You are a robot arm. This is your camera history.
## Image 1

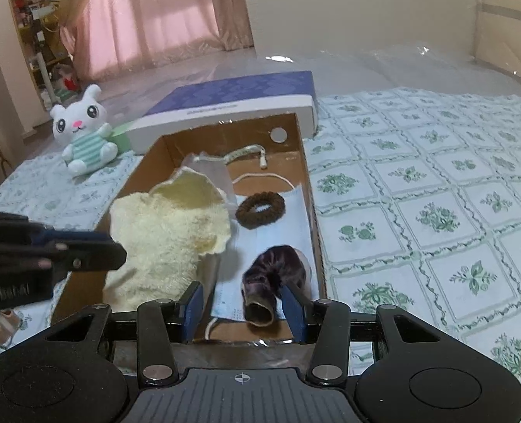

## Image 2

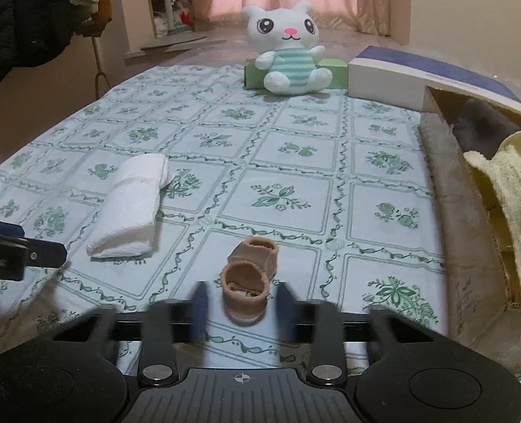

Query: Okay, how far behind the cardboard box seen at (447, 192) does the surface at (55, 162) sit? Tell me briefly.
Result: Around 117 millimetres, I think.
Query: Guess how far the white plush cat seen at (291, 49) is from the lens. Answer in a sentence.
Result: The camera is 404 millimetres from the white plush cat seen at (291, 49).
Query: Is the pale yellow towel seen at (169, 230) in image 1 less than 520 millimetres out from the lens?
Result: Yes
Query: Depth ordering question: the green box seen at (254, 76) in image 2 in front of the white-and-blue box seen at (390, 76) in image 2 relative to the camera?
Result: No
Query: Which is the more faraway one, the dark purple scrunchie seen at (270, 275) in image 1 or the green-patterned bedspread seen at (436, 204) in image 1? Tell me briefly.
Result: The green-patterned bedspread, by depth.
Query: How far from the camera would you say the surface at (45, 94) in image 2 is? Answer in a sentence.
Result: Its depth is about 1008 millimetres.
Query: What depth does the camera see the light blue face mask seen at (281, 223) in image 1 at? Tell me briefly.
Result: Somewhere near 312 millimetres.
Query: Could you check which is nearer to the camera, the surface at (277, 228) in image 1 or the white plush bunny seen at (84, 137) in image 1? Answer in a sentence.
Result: The surface at (277, 228) in image 1 is closer to the camera.
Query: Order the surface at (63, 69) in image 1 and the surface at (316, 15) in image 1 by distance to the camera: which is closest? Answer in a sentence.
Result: The surface at (316, 15) in image 1 is nearer the lens.
